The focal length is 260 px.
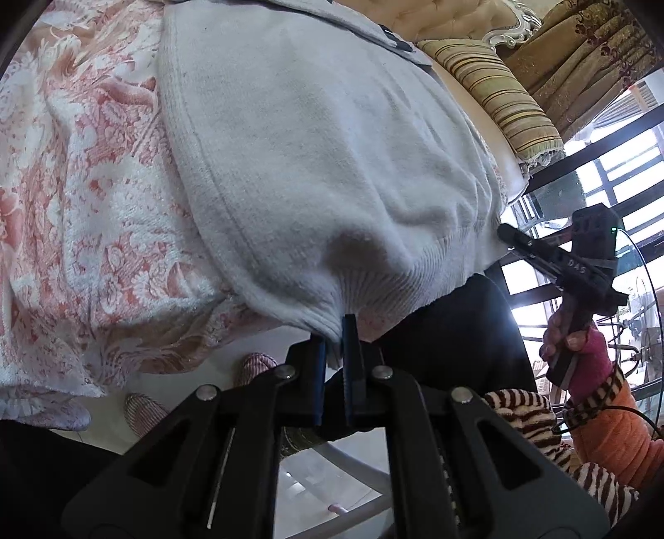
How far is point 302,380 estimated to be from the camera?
77 millimetres

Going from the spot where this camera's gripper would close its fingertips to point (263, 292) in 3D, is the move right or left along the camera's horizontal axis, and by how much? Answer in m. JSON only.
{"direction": "left", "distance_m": 0.024}

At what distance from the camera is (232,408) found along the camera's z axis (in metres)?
0.063

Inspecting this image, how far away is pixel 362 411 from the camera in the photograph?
0.215ft

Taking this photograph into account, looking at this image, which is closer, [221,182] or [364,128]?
[221,182]

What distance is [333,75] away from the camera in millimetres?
114

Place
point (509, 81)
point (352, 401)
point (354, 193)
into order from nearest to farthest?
point (352, 401)
point (354, 193)
point (509, 81)

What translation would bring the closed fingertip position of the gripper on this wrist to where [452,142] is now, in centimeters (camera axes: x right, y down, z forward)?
(9.7, -13.6, 4.7)

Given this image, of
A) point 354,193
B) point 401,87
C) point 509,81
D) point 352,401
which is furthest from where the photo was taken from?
point 509,81

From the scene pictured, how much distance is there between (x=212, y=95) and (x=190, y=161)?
3.3 cm

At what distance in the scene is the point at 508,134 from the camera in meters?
0.502

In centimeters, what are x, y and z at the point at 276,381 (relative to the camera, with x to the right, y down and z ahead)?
(-1.8, 3.7, 7.4)

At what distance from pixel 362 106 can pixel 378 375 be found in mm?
132

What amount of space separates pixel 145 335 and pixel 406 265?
4.67 inches

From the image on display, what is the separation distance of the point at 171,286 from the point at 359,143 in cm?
10.1

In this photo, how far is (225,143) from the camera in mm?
78

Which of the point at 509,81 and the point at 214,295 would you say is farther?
the point at 509,81

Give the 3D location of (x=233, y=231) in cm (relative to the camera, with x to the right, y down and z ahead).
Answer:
(-3.3, -1.1, 7.8)

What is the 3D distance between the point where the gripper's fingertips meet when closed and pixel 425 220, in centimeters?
7.8

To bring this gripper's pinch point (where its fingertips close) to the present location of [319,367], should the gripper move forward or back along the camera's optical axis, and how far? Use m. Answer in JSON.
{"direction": "back", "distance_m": 0.046}

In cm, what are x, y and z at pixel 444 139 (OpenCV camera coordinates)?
(8.6, -9.9, 17.0)

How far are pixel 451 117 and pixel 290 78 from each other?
0.177 meters

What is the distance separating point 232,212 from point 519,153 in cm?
72.1

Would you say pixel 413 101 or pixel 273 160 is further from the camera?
pixel 413 101

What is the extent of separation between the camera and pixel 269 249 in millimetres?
83

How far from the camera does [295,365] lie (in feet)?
0.277

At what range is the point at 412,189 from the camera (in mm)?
132
